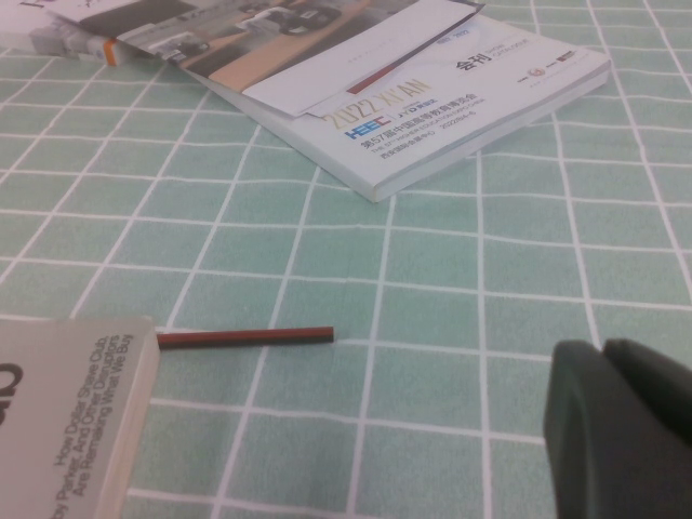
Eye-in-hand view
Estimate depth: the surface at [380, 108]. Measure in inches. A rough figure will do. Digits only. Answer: 16
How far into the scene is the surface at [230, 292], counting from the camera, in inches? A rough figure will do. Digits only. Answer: 13
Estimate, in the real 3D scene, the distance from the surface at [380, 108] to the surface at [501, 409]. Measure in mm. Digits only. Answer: 223
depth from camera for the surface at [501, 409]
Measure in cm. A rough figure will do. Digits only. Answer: 26
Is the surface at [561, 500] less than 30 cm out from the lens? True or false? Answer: True
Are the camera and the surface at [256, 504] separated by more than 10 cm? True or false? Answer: True
